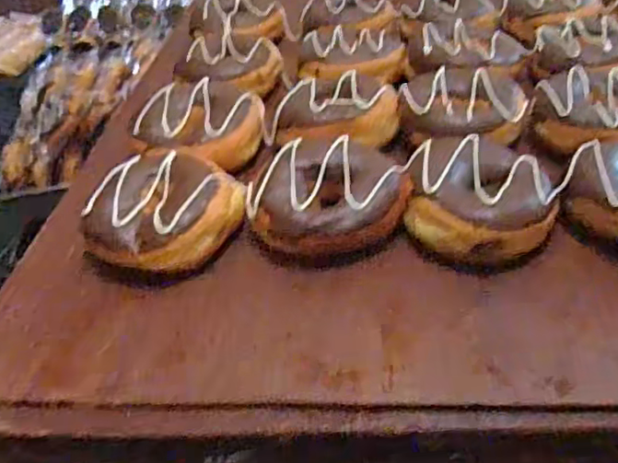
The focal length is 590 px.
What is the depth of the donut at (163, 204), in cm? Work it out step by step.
Endpoints: (80, 213), (245, 213)
Physical size ≈ 10.6 cm
Size in pixels = 245 − 80 = 165 px
Distance = focal length × physical size / size in pixels = 590 × 10.6 / 165 = 37.9 cm
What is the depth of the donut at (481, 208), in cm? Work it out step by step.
Endpoints: (405, 210), (559, 210)
Physical size ≈ 10.0 cm
Size in pixels = 559 − 405 = 154 px
Distance = focal length × physical size / size in pixels = 590 × 10.0 / 154 = 38.3 cm
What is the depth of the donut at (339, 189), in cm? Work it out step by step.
Endpoints: (247, 198), (408, 197)
Physical size ≈ 10.5 cm
Size in pixels = √((408 − 247)² + (198 − 197)²) = 161 px
Distance = focal length × physical size / size in pixels = 590 × 10.5 / 161 = 38.5 cm
